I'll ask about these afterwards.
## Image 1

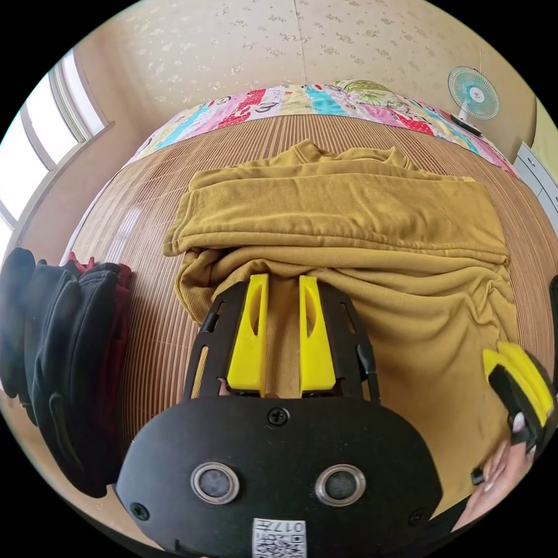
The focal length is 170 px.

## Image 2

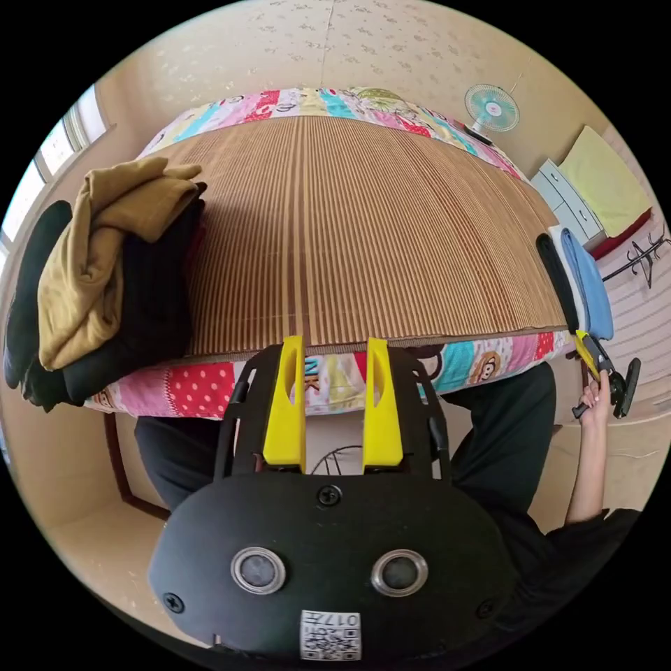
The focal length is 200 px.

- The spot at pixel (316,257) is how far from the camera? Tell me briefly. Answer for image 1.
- Estimated at 12.4 cm.
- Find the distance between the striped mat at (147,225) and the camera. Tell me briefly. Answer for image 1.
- Close to 25.8 cm.
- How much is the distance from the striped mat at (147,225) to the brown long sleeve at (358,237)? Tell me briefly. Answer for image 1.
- About 33.5 cm apart.
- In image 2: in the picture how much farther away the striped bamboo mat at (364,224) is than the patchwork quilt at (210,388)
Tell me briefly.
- It's 6.7 cm farther away.
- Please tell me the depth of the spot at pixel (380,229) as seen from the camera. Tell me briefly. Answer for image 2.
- Approximately 26.6 cm.
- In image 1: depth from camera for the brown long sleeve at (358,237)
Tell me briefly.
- Roughly 12.0 cm from the viewpoint.
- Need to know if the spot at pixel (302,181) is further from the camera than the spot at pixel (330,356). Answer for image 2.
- Yes
